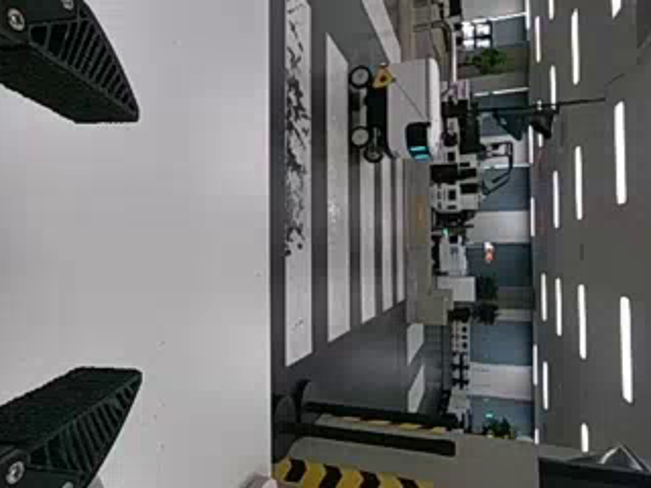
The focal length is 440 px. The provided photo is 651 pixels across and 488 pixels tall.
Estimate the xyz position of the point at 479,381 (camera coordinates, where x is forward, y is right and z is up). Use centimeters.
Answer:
(1218.7, 414.2, -372.5)

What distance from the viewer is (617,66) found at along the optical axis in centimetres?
565.6

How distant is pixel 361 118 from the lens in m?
4.087

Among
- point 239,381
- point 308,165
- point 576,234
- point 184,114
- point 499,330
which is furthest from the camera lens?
point 499,330

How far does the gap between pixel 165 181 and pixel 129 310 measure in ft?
0.390

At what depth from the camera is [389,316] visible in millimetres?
5228

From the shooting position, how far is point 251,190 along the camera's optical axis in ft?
1.775

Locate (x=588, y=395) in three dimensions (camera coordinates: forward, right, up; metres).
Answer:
(7.194, 4.165, -2.406)

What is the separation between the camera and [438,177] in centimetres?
887.5

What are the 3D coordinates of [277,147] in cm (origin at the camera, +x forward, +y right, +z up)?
(237.0, -26.1, 52.1)

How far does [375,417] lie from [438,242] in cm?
682.9

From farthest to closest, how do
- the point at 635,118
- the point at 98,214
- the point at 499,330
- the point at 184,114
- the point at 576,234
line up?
the point at 499,330 → the point at 576,234 → the point at 635,118 → the point at 184,114 → the point at 98,214

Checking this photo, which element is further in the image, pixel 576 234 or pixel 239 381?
pixel 576 234

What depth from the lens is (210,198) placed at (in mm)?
456

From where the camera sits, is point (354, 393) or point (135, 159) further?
point (354, 393)

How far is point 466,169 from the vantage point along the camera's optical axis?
30.172 ft

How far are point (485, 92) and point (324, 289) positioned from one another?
11.022 m

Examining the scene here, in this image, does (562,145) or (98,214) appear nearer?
(98,214)

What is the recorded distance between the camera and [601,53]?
6271 millimetres

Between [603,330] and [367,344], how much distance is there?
4198 millimetres

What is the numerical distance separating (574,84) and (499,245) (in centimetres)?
519.5

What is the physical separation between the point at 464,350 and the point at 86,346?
42.687ft

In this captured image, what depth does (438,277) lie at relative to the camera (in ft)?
34.385
